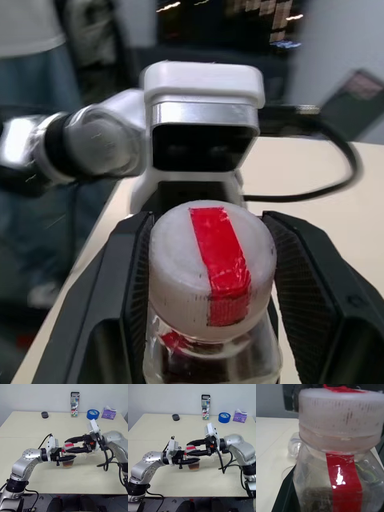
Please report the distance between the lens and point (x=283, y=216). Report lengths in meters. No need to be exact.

About 0.09 metres.

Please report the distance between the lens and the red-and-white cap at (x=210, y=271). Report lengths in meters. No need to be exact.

About 0.08 metres.

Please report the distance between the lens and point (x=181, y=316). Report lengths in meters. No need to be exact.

About 0.08 metres.

